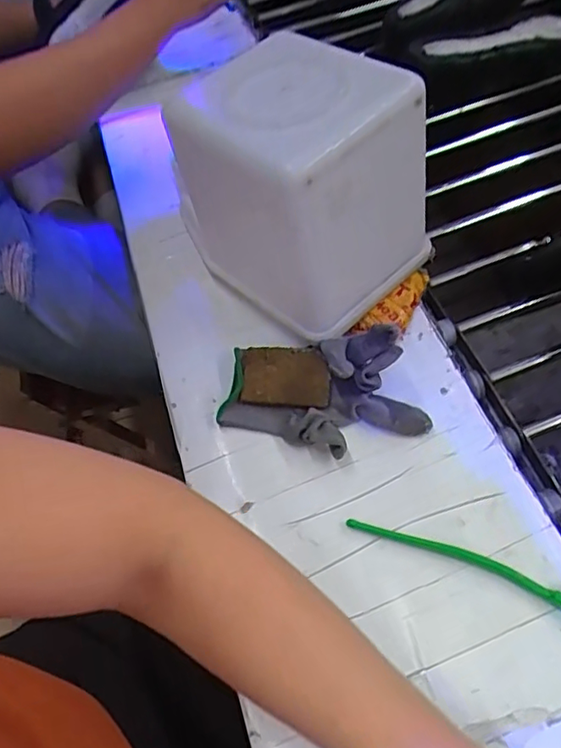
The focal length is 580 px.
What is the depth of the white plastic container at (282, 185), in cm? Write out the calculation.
Opposite edges: (300, 34), (300, 336)
Physical size ≈ 23.2 cm
Apparent size = 336 − 34 = 302 px
Depth = focal length × physical size / apparent size = 580 × 23.2 / 302 = 44.6 cm
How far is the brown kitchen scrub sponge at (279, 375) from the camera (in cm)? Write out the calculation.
Opposite edges: (242, 378), (331, 378)
Physical size ≈ 7.0 cm
Apparent size = 331 − 242 = 89 px
Depth = focal length × physical size / apparent size = 580 × 7.0 / 89 = 45.6 cm
